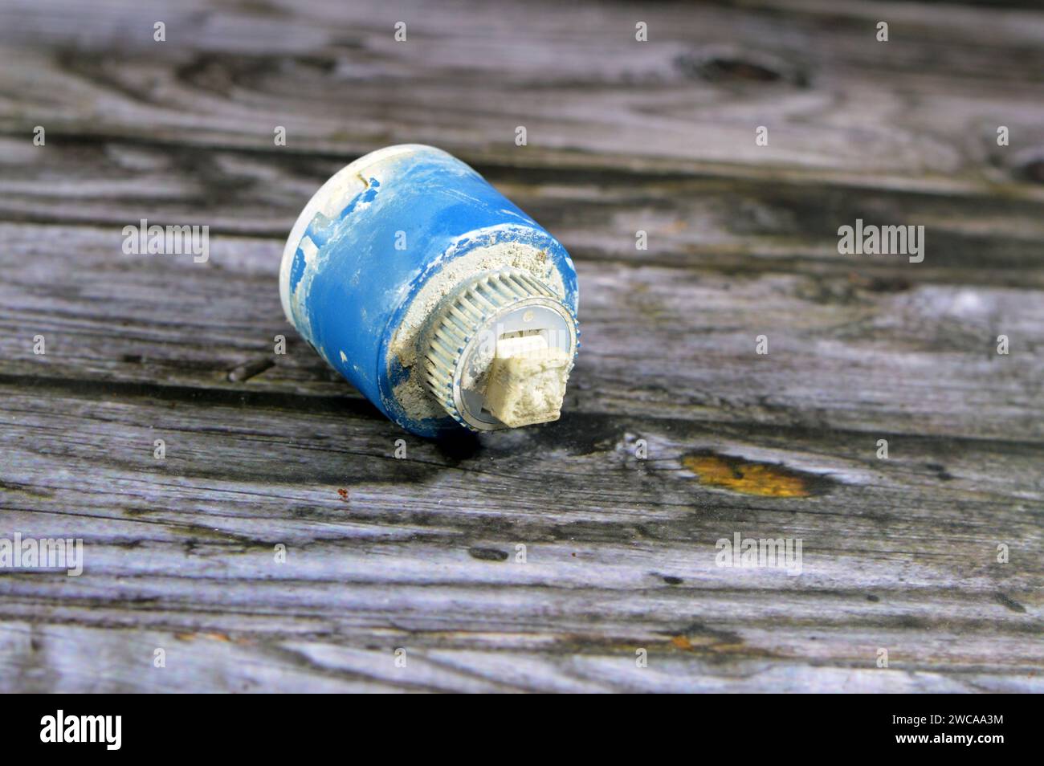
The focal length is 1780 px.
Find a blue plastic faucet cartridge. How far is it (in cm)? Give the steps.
Position in the image: (432, 295)
Endpoints: (316, 194), (562, 401)
Size in pixels = sqrt((562 - 316)**2 + (401 - 194)**2) = 322 px
Physical size ~ 5.0 cm
Distance from the camera = focal length * physical size / size in pixels = 1780 * 5.0 / 322 = 27.6 cm
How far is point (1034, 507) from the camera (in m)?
0.291
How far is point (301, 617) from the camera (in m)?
0.258
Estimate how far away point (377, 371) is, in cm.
27.6
